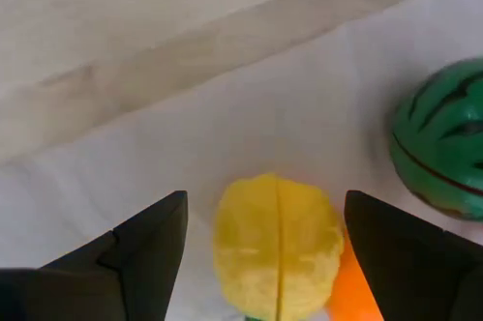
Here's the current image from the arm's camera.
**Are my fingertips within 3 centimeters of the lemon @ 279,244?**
Yes

